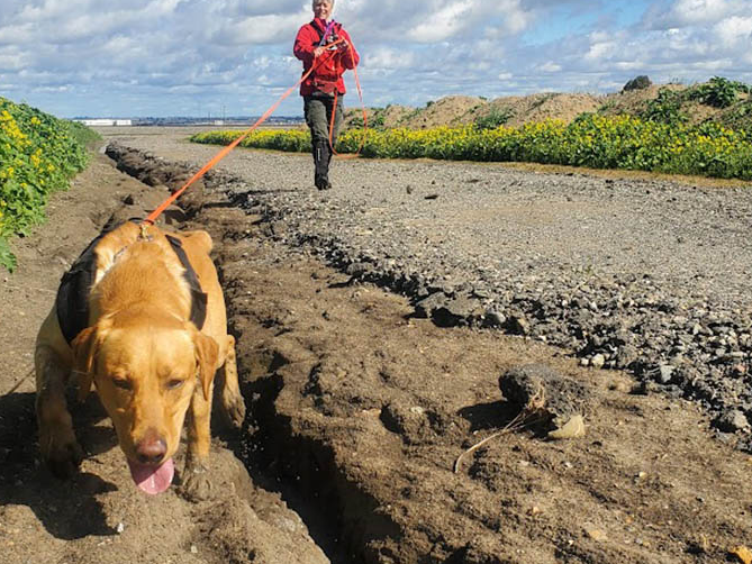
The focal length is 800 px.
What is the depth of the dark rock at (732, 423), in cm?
381.2
